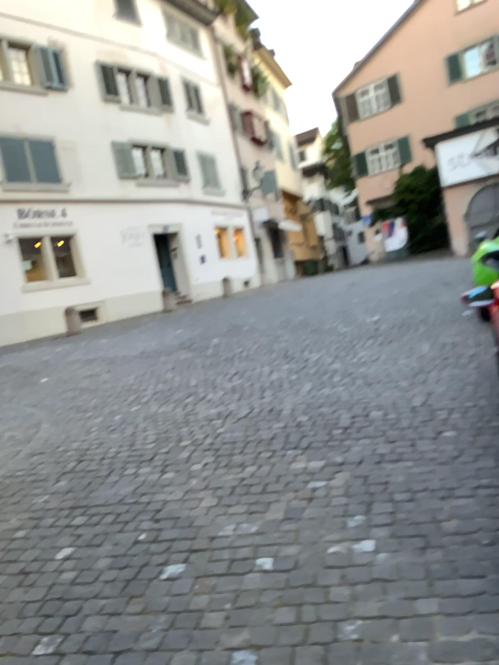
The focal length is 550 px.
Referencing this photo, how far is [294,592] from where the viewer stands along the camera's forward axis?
214cm

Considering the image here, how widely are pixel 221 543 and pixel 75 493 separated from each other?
1419 millimetres

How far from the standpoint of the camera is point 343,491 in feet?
9.52

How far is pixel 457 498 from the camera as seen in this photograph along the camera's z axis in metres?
2.61

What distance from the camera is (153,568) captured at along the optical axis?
2.52 m

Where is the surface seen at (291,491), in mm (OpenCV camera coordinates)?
(238, 922, 3031)

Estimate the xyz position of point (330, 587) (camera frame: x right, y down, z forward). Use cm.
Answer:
(32, 102, 212)

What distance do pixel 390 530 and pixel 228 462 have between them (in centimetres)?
144

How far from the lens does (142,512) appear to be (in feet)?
10.3

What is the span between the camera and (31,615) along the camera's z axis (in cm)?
233

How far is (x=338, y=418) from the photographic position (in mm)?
4090

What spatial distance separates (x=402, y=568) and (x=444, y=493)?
0.64 m

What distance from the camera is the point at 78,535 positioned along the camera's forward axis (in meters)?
3.00

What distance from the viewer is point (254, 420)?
14.6 feet

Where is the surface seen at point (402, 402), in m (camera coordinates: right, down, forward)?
(1.17, 0.59, 4.13)

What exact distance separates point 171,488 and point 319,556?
1317mm
